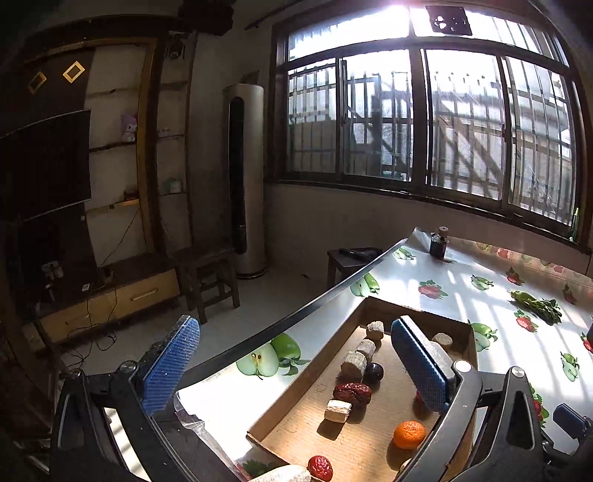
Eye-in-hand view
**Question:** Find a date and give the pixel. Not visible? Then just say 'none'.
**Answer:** (x=352, y=393)

